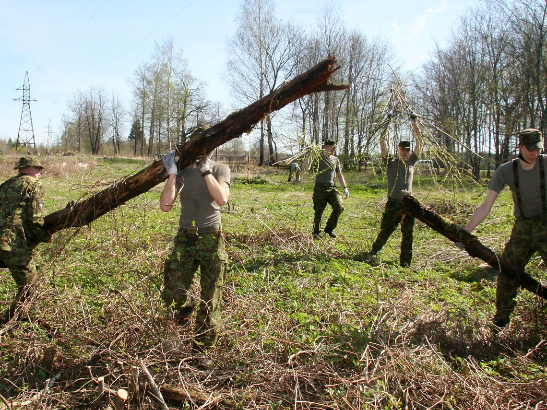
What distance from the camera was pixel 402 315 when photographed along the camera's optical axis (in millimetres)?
3564

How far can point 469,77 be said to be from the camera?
27.8 meters

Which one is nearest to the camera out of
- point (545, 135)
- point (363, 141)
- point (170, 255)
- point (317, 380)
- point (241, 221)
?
point (317, 380)

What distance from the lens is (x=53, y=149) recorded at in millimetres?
48471

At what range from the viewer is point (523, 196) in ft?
12.2

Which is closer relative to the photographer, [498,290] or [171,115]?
[498,290]

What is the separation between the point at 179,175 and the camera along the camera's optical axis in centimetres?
339

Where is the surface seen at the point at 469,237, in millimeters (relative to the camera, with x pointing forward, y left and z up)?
(3760, -1733, -286)

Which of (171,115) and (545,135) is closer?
(545,135)

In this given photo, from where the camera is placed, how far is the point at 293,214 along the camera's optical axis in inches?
408

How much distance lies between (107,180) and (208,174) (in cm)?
142

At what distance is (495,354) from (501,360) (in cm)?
19

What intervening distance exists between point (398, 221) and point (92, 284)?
4218 mm

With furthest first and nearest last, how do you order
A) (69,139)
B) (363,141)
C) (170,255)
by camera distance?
(69,139) > (363,141) > (170,255)

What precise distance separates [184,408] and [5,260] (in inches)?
90.7

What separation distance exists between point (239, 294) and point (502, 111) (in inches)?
1048

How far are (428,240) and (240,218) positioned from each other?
388 centimetres

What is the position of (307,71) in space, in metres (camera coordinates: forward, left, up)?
(3.21, -0.26, 1.04)

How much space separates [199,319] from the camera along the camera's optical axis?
3.26 metres

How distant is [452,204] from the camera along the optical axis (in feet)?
32.6

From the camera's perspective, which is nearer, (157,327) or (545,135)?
(157,327)

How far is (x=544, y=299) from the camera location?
3630 millimetres

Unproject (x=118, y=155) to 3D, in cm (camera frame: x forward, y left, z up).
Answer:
(4264, 1652, 528)
